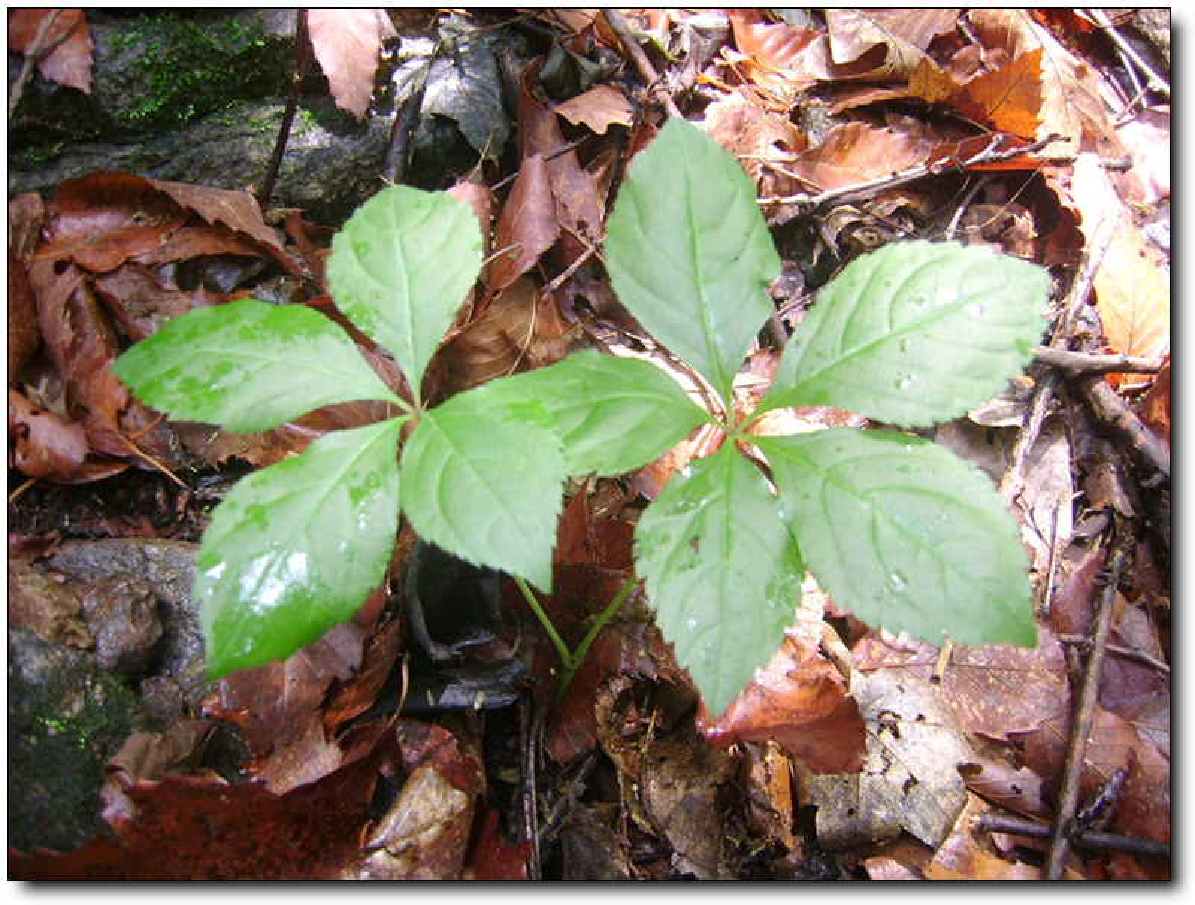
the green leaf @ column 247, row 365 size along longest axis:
7 centimetres
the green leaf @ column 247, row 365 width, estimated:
4 centimetres
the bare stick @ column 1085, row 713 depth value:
32 centimetres
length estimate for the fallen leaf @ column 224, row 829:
11 centimetres
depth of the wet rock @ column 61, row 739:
26 centimetres
